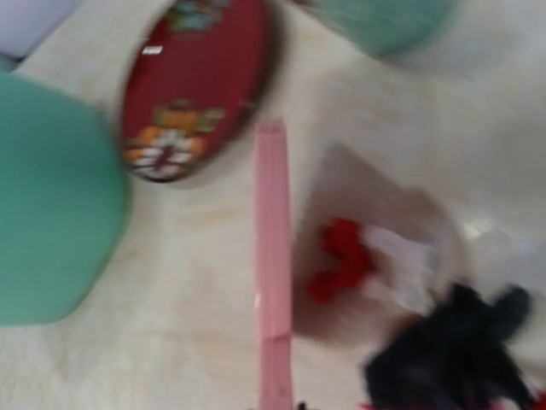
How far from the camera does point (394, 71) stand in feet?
0.704

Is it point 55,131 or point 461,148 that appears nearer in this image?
point 461,148

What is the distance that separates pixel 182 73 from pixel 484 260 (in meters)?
0.247

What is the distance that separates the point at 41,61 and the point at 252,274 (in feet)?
1.678

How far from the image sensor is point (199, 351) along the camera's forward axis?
0.269m

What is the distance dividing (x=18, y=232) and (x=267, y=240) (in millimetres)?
234

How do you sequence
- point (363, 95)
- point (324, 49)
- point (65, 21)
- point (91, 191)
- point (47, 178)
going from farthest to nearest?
point (65, 21), point (91, 191), point (47, 178), point (324, 49), point (363, 95)

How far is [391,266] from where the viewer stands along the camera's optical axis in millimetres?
198

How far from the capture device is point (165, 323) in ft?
0.964

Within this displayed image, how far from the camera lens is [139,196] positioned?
13.35 inches

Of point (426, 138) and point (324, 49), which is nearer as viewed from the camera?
point (426, 138)

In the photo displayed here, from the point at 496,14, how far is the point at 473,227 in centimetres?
10.3

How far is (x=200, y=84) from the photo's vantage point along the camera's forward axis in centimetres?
30.3

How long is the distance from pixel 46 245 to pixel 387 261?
0.778 ft

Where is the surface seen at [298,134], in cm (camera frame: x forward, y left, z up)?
(24.8, -1.7, 4.1)

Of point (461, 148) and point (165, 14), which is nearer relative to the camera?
point (461, 148)

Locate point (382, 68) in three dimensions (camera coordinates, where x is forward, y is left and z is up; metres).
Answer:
(0.220, -0.060, 0.072)

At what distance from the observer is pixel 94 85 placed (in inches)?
17.01

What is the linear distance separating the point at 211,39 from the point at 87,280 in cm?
22.1

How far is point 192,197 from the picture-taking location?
0.297m

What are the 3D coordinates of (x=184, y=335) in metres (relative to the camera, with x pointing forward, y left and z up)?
(0.280, 0.056, -0.086)

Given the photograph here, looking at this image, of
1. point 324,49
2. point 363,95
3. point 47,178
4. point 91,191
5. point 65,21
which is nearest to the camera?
point 363,95

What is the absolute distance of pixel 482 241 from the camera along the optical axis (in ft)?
0.570
